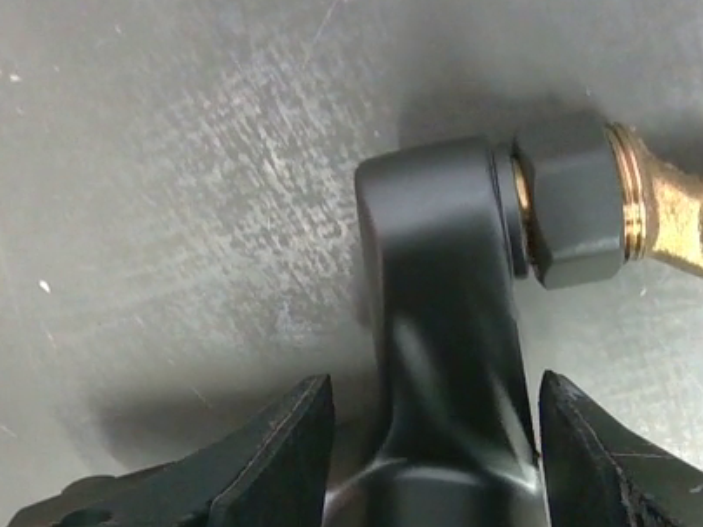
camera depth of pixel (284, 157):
147 mm
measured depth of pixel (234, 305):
169 mm
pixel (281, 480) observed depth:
107 mm
